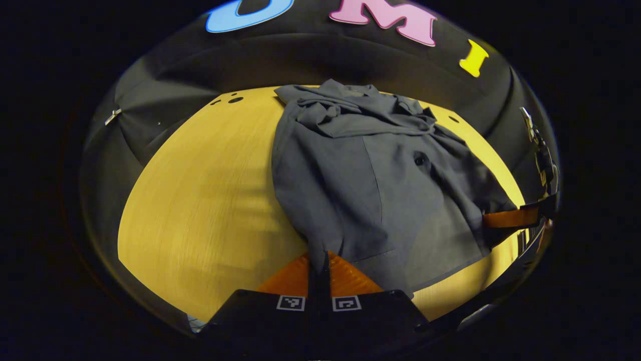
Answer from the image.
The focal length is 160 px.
Input: How far does pixel 420,109 lie from the point of view of this shot (inches)? Round it.
Output: 13 in.
Input: Pixel 228,166 and the wooden table at 200,200: which of them is farther from the lens?
Output: Pixel 228,166.
Input: Depth to the grey garment at 360,175, please. Report lengths in inches. Round it.
Output: 8 in.
Input: Which has the lower depth value, pixel 219,114 or pixel 403,252?
Output: Pixel 403,252.
Input: What's the camera depth reading for pixel 389,83 (inches)? Round it.
Output: 17 in.
